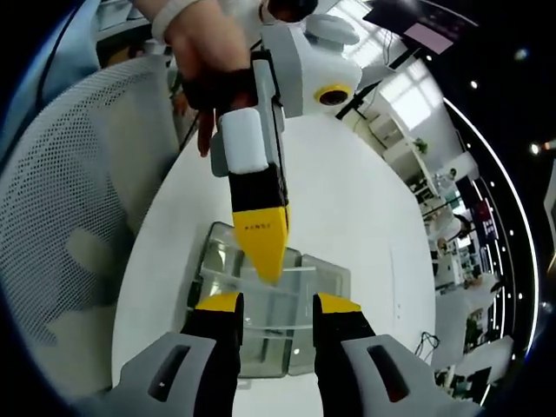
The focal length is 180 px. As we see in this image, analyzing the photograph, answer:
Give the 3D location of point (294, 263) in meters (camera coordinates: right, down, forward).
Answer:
(0.020, 0.064, 0.224)

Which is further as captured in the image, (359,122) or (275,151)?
(359,122)

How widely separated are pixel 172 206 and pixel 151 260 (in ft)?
0.240

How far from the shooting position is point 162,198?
200 mm

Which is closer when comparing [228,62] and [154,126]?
[228,62]

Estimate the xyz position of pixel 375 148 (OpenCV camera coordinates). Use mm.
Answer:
(2037, -1356, 3318)

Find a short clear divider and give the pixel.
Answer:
[300, 270]

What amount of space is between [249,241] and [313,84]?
10.9 centimetres

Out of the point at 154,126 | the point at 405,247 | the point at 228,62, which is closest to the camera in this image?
the point at 228,62

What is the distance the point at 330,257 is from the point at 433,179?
4144mm

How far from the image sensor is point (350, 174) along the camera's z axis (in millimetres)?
494

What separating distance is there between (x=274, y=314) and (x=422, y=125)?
5508 millimetres

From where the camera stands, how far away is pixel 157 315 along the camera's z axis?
144 millimetres

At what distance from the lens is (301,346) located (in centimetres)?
19.0

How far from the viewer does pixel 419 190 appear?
2.773 meters

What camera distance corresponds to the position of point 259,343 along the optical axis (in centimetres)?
18.8

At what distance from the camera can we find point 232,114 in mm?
80

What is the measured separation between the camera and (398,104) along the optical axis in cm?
327.9
